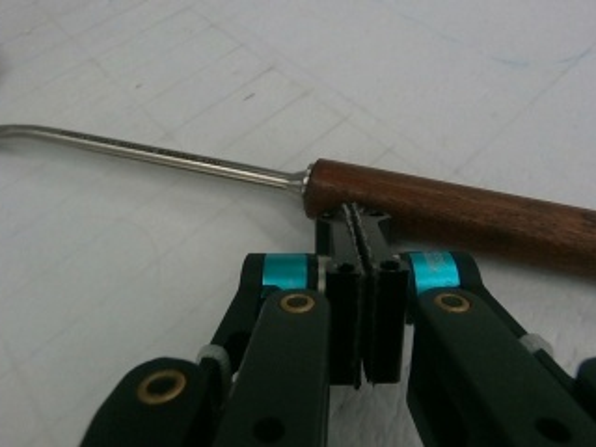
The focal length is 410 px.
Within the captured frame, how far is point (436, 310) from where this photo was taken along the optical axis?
0.216 feet

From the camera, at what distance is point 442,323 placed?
6.3 centimetres

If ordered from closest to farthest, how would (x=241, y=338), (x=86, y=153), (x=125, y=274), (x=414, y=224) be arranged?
(x=241, y=338) < (x=414, y=224) < (x=125, y=274) < (x=86, y=153)

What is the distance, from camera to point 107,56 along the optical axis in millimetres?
165

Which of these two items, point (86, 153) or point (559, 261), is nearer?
point (559, 261)

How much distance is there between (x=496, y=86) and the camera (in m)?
0.14

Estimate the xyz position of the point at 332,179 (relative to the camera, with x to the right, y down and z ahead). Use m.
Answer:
(0.008, -0.010, 0.096)

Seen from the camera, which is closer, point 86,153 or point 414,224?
point 414,224

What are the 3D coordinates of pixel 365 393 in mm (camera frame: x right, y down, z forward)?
(15, 37, 88)

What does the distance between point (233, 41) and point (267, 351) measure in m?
0.14

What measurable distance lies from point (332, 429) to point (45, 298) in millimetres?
84

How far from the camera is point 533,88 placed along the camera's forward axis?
14.0 centimetres

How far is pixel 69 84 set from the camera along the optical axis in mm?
159

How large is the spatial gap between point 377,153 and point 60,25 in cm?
15.4

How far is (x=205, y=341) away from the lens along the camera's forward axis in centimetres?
10.3

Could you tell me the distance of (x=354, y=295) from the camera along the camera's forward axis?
0.07 meters

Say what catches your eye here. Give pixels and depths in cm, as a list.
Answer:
- brown wooden handle [509, 218]: 10.1 cm
